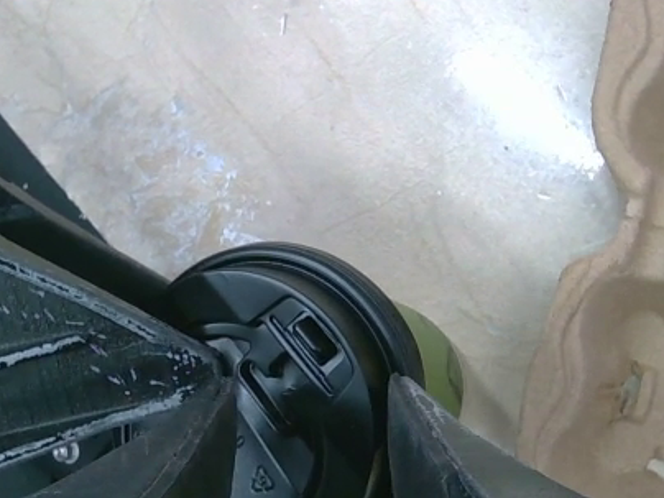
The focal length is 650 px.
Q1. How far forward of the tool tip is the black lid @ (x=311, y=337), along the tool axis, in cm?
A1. About 1.3 cm, forward only.

